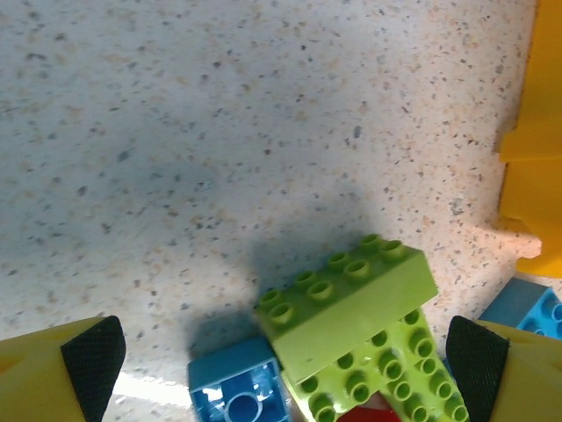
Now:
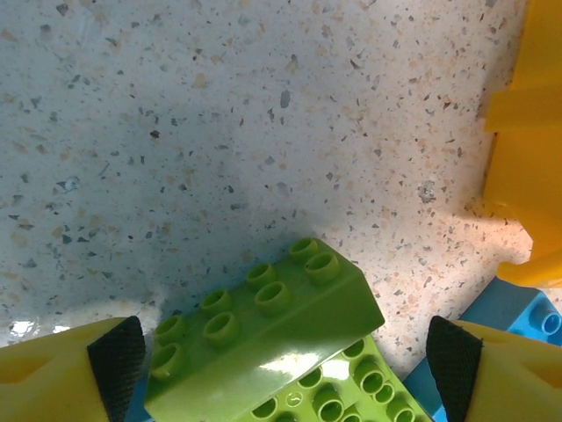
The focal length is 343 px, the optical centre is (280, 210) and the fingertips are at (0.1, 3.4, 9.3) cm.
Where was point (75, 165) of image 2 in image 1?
[211, 171]
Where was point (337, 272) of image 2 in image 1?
[404, 253]
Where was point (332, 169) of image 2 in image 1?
[388, 184]
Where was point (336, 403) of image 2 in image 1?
[397, 363]
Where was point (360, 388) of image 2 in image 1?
[415, 353]
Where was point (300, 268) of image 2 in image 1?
[370, 254]
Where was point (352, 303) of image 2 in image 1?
[415, 277]
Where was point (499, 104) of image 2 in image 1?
[509, 141]
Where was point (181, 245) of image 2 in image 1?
[278, 236]
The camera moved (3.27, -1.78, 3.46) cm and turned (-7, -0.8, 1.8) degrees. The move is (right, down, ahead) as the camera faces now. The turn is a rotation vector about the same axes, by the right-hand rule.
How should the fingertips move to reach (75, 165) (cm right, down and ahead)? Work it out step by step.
In image 1: (211, 171)
Lens distortion: small
Without the rotation = (211, 171) rotated by (7, 0.8, -1.8) degrees = (213, 130)
Disparity in x = 213 - 75 = 138 px
Pixels from centre = 213 - 280 = -67 px
Depth = (focal length · move right - pixels from centre · move ahead) / disparity = (343 · 3.27 - (-67) · 3.46) / 138 = (1121.61 - (-231.82)) / 138 = 1353.43 / 138 = 9.8 cm
Right of the camera = (x - centre x) · depth / focal length = (75 - 280) · 9.8 / 343 = -5.9 cm
Down from the camera = (y - centre y) · depth / focal length = (165 - 210) · 9.8 / 343 = -1.3 cm
Offset = (right, down, depth) - fingertips = (-5.9, -1.3, 9.8) - (0.1, 3.4, 9.3) = (-6.0, -4.7, 0.5) cm
Is that point where the fingertips would close? no
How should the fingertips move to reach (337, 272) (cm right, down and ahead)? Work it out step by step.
In image 1: (404, 253)
Lens distortion: small
Without the rotation = (404, 253) rotated by (7, 0.8, -1.8) degrees = (409, 207)
Disparity in x = 409 - 337 = 72 px
Pixels from centre = 409 - 280 = 129 px
Depth = (focal length · move right - pixels from centre · move ahead) / disparity = (343 · 3.27 - 129 · 3.46) / 72 = (1121.61 - 446.34) / 72 = 675.27 / 72 = 9.4 cm
Right of the camera = (x - centre x) · depth / focal length = (337 - 280) · 9.4 / 343 = 1.6 cm
Down from the camera = (y - centre y) · depth / focal length = (272 - 210) · 9.4 / 343 = 1.7 cm
Offset = (right, down, depth) - fingertips = (1.6, 1.7, 9.4) - (0.1, 3.4, 9.3) = (1.5, -1.7, 0.1) cm
Is that point where the fingertips would close? maybe
